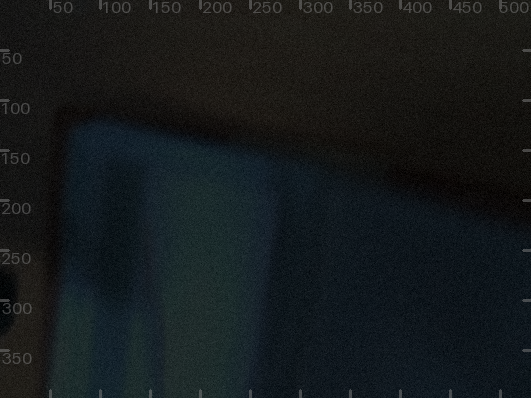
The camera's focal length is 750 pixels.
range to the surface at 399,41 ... 15 cm
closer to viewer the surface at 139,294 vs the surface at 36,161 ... The surface at 139,294
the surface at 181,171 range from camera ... 17 cm
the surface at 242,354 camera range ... 16 cm
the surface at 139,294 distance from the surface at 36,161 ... 7 cm
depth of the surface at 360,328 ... 14 cm
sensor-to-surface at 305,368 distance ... 15 cm
